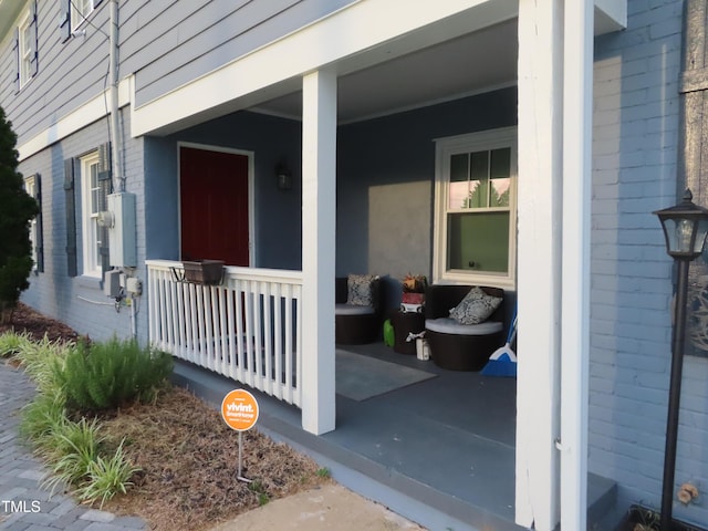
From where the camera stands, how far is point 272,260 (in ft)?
18.7

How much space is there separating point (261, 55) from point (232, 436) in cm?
242

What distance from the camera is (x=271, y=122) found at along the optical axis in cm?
557

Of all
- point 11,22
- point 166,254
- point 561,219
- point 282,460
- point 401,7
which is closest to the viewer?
point 561,219

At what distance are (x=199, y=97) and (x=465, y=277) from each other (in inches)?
107

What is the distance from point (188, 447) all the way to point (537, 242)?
7.77 ft

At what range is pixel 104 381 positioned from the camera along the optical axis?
137 inches

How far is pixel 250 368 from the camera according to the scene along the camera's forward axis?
3.53 m

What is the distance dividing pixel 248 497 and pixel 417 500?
855mm

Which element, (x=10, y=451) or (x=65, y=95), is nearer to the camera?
(x=10, y=451)

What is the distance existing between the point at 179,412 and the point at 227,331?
951 mm

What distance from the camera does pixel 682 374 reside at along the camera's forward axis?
6.66 feet

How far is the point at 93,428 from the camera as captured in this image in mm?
3162

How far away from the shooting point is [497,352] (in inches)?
159

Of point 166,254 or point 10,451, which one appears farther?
point 166,254

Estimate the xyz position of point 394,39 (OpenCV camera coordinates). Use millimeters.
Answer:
(192, -1075, 2426)

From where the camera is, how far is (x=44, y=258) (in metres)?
7.52

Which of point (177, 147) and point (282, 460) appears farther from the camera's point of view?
point (177, 147)

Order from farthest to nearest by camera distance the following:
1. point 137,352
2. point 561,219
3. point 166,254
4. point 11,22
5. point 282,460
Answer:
1. point 11,22
2. point 166,254
3. point 137,352
4. point 282,460
5. point 561,219

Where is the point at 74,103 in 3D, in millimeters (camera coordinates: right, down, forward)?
(-3330, -1932, 6086)

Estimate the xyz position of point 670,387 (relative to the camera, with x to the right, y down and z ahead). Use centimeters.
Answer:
(123, 47, 198)

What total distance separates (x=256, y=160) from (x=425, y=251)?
2.08 m

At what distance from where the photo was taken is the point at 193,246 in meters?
5.20
